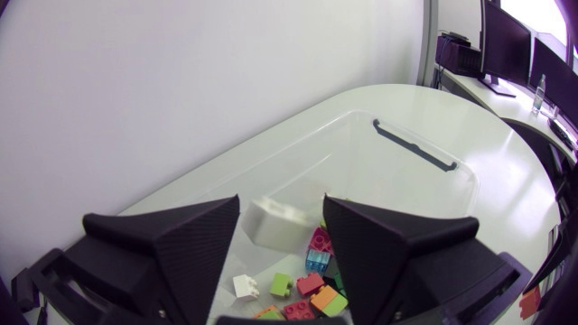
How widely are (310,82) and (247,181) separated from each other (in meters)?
0.497

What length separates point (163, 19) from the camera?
285 mm

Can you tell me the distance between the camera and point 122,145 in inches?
13.26

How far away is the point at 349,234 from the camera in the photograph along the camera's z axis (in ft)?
0.239

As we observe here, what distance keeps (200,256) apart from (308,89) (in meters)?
0.614

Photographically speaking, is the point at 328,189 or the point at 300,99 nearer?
the point at 328,189

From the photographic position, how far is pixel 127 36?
0.839ft

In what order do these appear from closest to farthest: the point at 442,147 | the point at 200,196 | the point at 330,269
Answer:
the point at 200,196
the point at 330,269
the point at 442,147

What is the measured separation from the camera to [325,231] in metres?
0.280

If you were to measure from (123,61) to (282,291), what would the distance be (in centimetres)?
45.4

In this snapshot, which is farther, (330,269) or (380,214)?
(330,269)

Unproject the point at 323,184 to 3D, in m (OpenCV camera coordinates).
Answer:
(0.057, 0.049, 0.262)

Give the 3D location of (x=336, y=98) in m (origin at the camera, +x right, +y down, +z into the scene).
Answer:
(0.192, -0.166, 0.672)

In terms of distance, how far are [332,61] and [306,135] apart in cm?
52.3

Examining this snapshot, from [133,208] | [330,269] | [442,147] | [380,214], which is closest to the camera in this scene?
[380,214]

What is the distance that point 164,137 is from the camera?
0.399m

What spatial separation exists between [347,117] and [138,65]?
0.376m

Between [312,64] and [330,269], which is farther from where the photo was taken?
[312,64]

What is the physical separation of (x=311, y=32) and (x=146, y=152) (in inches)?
21.02

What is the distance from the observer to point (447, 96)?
64.0 centimetres

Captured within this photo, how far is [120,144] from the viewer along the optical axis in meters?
0.334

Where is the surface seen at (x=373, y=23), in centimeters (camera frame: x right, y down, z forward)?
(39.3, -52.6, 68.7)

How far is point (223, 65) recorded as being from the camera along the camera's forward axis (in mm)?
417
